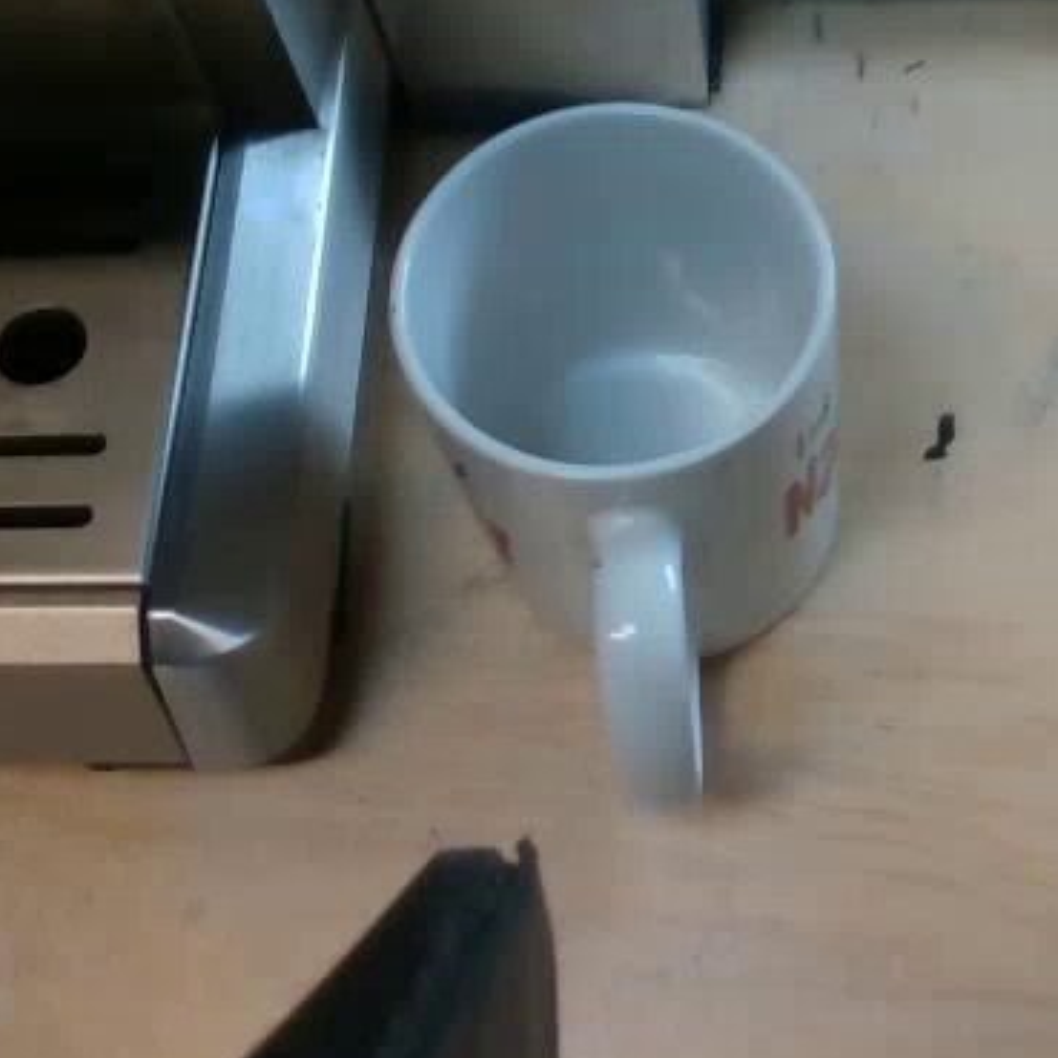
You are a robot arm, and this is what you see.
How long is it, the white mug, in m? It comes to about 0.118 meters.
